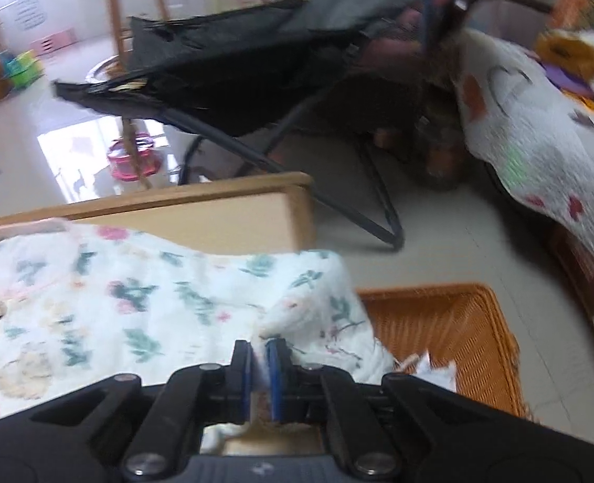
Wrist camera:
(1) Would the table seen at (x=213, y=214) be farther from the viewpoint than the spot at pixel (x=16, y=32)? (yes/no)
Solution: No.
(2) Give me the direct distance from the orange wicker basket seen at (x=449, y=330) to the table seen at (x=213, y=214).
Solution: 0.497 m.
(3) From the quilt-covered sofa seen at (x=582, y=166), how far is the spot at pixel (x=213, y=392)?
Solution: 0.674 m.
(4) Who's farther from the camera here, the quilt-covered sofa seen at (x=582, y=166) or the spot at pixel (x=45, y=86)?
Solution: The spot at pixel (x=45, y=86).
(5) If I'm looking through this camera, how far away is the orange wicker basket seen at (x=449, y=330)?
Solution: 0.623 m.
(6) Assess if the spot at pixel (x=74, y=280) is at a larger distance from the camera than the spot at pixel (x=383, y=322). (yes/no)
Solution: No.
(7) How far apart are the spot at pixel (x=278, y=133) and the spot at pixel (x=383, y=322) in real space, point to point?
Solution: 0.367 m.
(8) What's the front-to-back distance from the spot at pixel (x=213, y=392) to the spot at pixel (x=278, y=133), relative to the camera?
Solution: 0.583 m.
